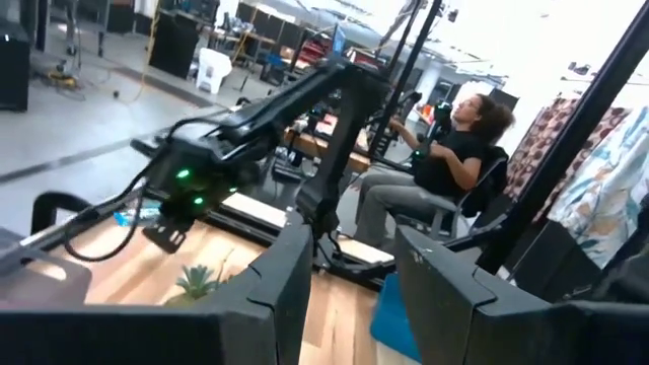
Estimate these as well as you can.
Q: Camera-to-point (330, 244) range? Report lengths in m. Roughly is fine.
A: 0.7 m
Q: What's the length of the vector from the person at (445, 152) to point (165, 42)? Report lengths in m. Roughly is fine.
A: 4.9 m
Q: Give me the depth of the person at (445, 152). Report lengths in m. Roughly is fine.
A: 1.9 m
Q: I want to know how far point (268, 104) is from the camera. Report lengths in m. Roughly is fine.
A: 0.5 m
